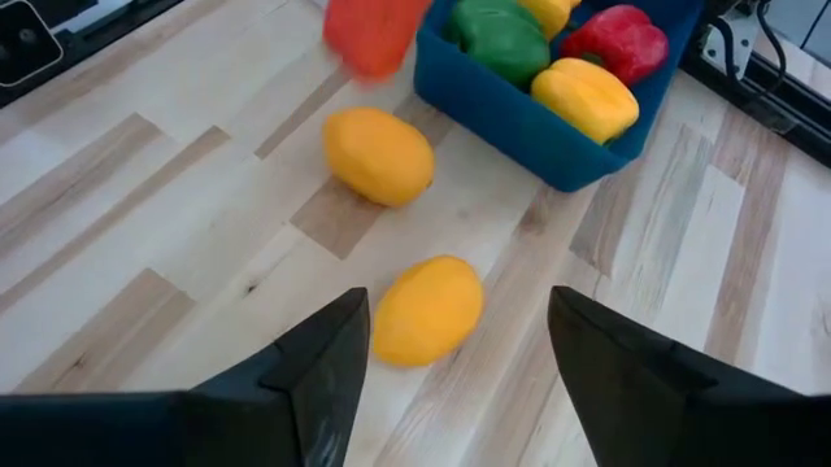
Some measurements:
In 3D, how far are the fingertips from the red bell pepper located at x=618, y=38? A rough figure will do.
=> About 0.33 metres.
